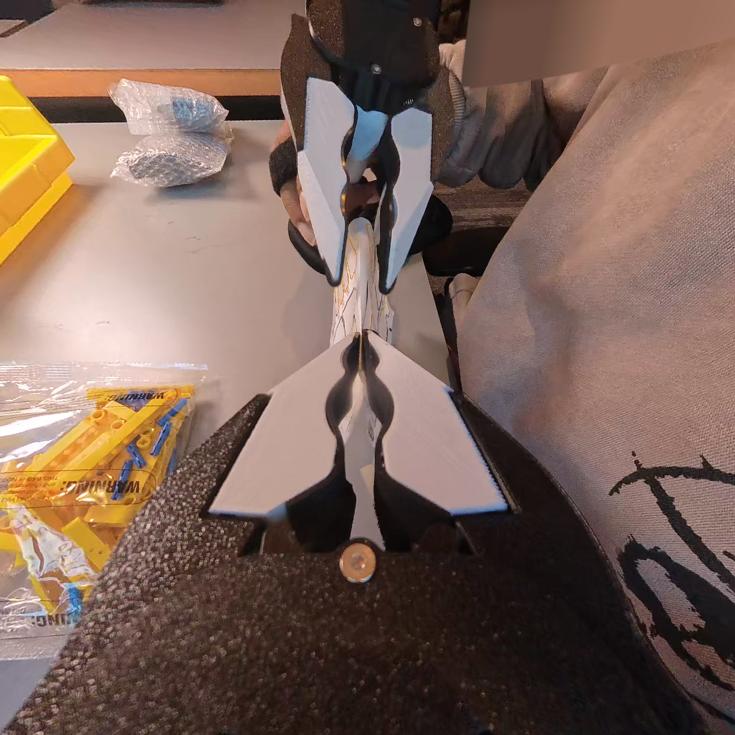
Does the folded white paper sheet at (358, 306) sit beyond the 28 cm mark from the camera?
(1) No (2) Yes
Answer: 1
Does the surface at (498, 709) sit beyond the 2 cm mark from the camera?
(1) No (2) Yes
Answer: 2
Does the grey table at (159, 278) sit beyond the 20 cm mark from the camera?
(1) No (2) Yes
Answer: 2
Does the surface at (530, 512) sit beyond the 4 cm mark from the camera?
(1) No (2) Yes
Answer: 2
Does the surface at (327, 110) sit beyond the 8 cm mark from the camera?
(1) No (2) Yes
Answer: 2
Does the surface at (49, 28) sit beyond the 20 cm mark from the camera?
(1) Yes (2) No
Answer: 1
